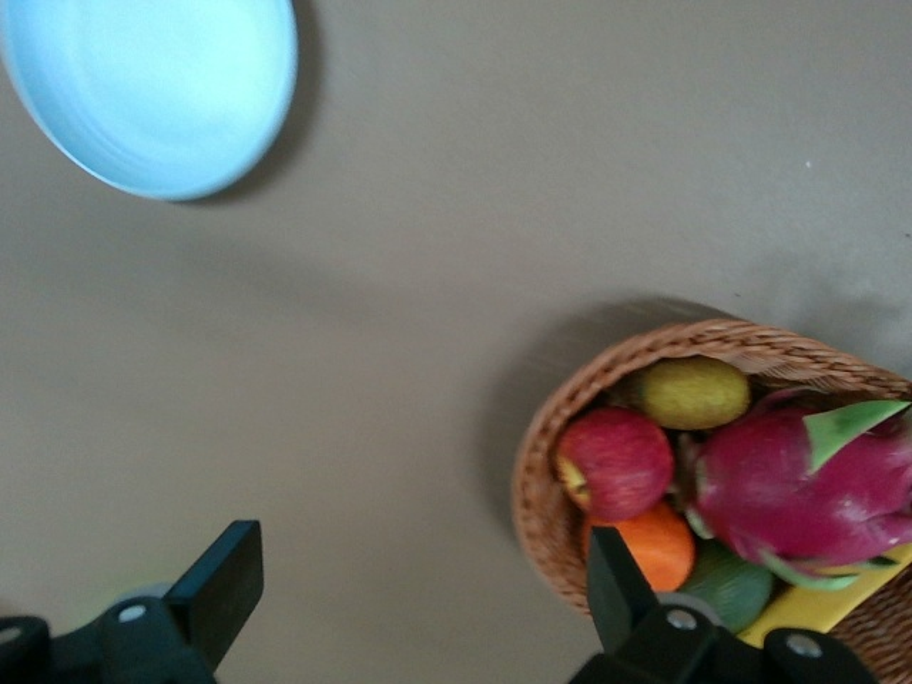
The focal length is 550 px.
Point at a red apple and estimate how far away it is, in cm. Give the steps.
Pixel: (613, 459)
Endpoints: (564, 488), (666, 437)
Span in the image = √((666 − 564)² + (488 − 437)²) = 114 px
Physical span ≈ 7.6 cm
Distance = focal length × physical span / span in the image = 550 × 7.6 / 114 = 36.7 cm
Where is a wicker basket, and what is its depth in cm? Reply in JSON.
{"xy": [777, 356], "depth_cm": 33.8}
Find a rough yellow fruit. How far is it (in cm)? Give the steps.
Pixel: (694, 392)
Endpoints: (633, 393), (748, 393)
Span in the image = 748 − 633 = 115 px
Physical span ≈ 6.9 cm
Distance = focal length × physical span / span in the image = 550 × 6.9 / 115 = 33.0 cm
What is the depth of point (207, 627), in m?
0.12
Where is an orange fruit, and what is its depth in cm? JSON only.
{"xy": [660, 540], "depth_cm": 36.5}
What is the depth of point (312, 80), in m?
0.37
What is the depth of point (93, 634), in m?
0.10
